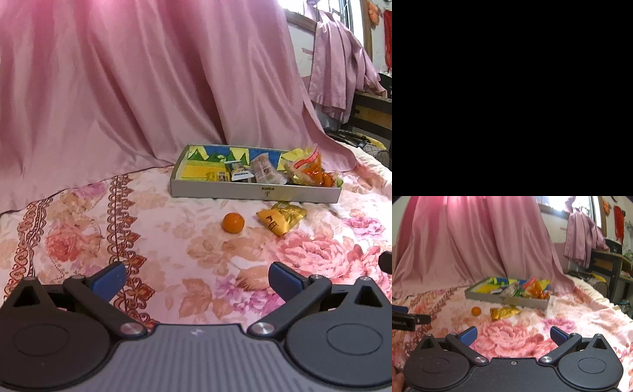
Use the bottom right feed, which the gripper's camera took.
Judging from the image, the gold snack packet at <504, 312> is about 4.2 inches long.
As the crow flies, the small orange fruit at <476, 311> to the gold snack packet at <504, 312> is 3.7 inches.
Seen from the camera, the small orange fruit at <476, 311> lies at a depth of 14.0 inches.
